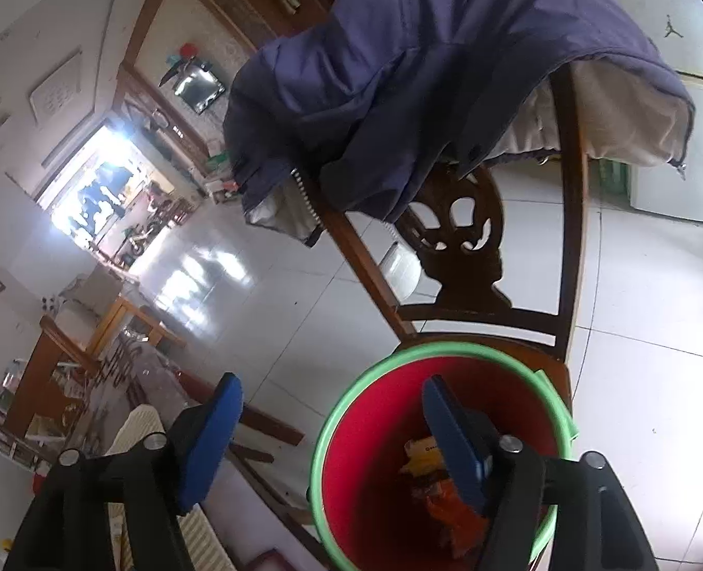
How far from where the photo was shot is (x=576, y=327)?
821mm

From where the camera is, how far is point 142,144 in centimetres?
377.1

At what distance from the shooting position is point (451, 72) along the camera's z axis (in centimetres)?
22.4

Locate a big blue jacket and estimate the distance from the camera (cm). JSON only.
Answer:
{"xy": [434, 69], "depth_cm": 22.7}

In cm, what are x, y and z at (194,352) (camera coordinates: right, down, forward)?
(-102.9, 43.7, 188.8)

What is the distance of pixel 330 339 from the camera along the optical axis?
1357mm

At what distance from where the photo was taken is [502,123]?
0.18m

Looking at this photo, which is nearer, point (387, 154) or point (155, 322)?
point (387, 154)

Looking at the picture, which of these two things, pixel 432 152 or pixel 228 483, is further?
pixel 432 152

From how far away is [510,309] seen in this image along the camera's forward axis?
45.8 centimetres

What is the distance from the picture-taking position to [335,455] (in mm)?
299

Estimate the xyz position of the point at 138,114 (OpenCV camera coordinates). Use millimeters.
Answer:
(-3008, -2535, 3339)

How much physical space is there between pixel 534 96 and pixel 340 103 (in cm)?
20.9

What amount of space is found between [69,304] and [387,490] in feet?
11.87

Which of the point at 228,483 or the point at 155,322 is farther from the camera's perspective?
the point at 155,322

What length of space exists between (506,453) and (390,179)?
0.33m

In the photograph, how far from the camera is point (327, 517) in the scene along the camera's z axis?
242 mm

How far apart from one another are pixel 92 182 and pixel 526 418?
18.428 feet
